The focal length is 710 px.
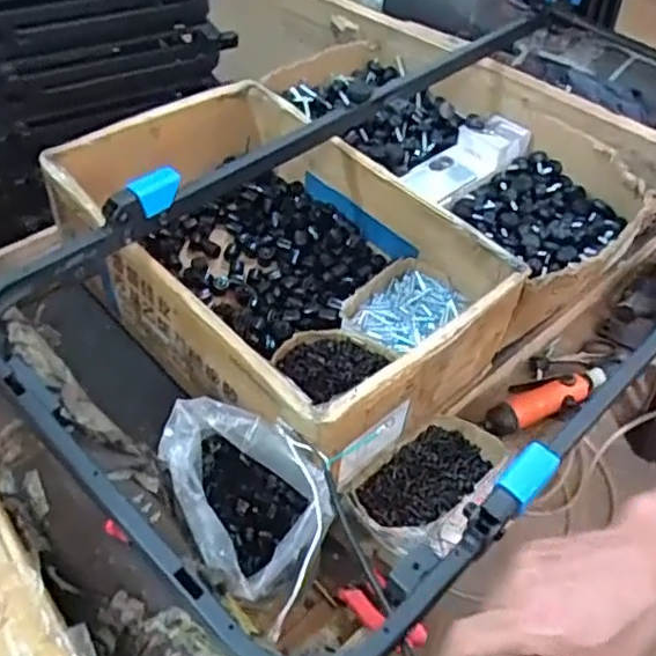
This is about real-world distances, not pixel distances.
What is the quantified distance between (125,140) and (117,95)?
33.24 inches

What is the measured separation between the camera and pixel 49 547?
55.5 cm

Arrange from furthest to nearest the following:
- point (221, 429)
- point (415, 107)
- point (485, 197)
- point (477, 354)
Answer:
1. point (415, 107)
2. point (485, 197)
3. point (477, 354)
4. point (221, 429)

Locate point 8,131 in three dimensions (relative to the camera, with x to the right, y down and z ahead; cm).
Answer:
(-70.7, -43.5, 156.8)

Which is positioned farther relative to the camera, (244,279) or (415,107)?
(415,107)

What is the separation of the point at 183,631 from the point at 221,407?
0.745ft

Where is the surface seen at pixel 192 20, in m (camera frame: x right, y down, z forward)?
(-0.329, -0.749, 1.723)

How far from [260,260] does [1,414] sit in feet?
1.60

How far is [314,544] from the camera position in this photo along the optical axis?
626 millimetres

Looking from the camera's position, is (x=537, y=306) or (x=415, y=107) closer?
(x=537, y=306)

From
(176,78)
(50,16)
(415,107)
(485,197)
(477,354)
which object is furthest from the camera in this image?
(176,78)

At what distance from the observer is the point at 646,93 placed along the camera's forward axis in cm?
114.5

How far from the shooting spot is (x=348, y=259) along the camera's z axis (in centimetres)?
100.9

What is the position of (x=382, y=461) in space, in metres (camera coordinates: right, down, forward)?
(0.062, 0.152, 0.811)

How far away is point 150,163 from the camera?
39.48 inches

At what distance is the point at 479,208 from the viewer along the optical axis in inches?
42.66

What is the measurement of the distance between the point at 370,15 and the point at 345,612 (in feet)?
3.28

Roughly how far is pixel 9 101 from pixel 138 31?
34.2 centimetres

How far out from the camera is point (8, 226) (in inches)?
83.20

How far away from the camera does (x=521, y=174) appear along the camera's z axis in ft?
3.75

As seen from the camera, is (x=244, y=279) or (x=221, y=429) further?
(x=244, y=279)

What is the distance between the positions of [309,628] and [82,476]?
323 mm

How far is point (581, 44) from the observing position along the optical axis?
118.2cm
